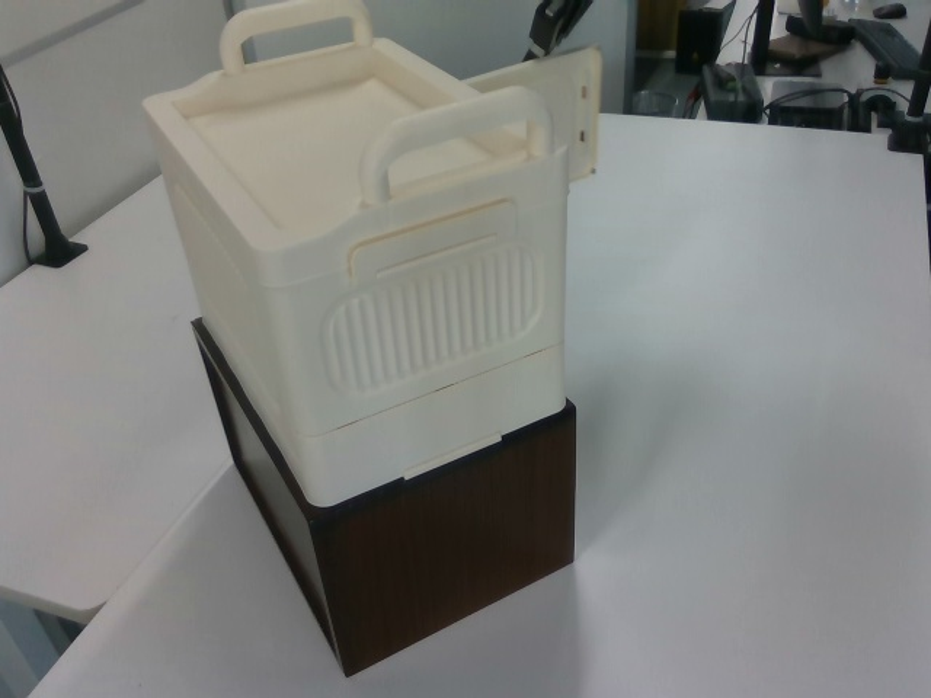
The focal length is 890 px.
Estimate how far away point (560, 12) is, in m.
0.951
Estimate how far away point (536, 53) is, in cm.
100.4
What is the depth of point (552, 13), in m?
0.927
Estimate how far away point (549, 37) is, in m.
0.953
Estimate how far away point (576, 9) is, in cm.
95.3
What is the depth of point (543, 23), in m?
0.940
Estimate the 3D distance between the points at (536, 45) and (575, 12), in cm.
6.2
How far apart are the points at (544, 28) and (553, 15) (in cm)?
2.4
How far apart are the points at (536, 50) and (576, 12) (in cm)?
6.8
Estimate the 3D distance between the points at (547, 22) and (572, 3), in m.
0.034
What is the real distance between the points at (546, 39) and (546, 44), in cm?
0.8
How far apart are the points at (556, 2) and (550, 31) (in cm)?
2.9
